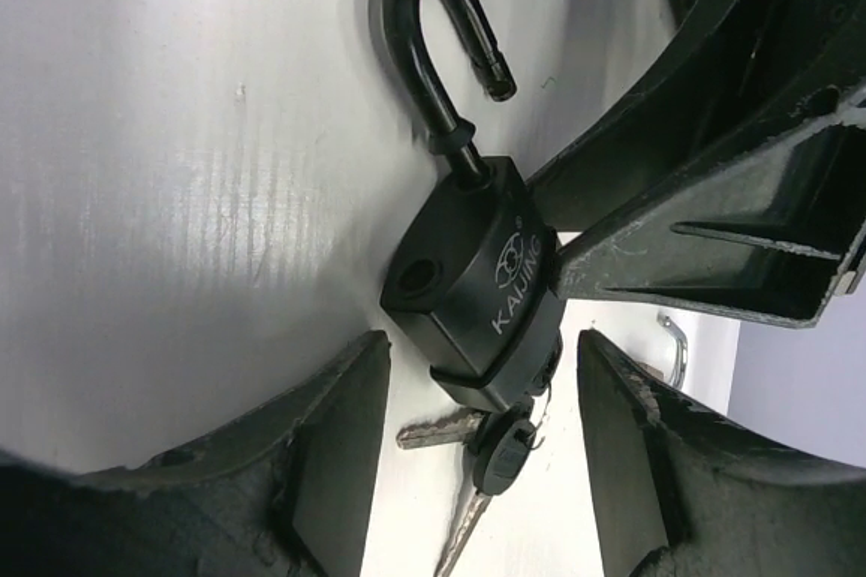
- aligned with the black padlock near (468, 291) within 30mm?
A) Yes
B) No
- A
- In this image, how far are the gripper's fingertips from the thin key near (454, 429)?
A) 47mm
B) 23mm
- A
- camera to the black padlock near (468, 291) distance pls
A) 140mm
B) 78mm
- A
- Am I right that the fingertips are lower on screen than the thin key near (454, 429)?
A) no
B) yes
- A
